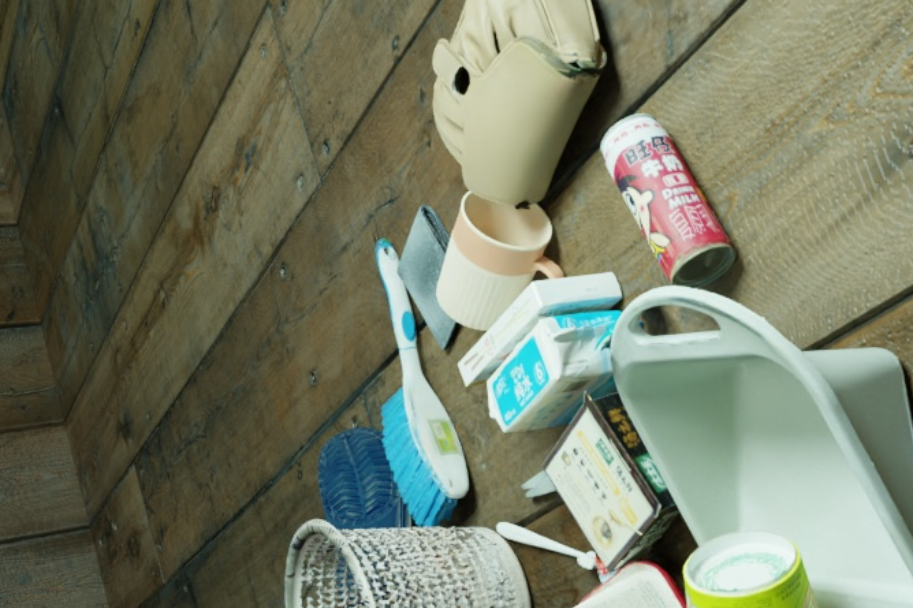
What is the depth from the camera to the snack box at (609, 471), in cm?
102.5
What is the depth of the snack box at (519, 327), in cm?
109.1
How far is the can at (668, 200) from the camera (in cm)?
94.6
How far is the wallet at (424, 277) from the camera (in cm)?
130.0
